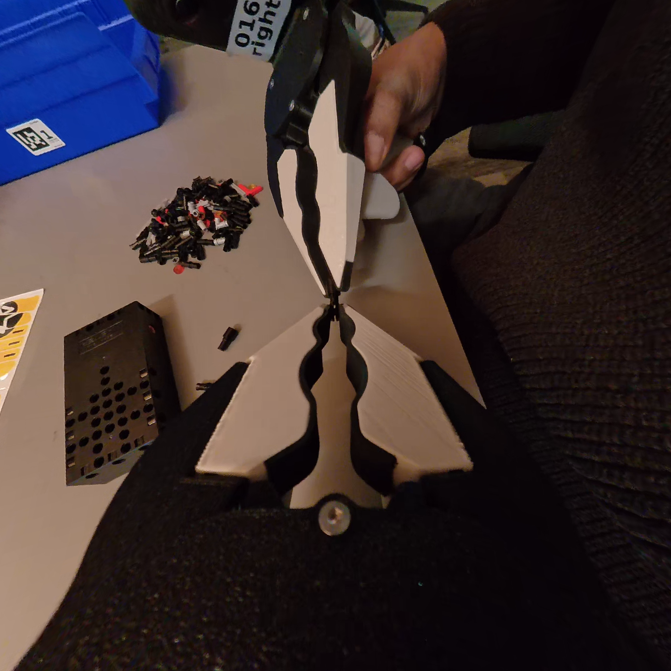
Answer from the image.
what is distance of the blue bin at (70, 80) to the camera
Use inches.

11.7in, roughly.

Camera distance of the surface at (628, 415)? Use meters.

About 0.099m.

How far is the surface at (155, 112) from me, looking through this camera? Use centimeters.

35.2cm or so.

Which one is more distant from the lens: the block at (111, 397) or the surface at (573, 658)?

The block at (111, 397) is further.

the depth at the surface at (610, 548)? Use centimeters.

12.3cm.

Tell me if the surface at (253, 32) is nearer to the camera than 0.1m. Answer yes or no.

no

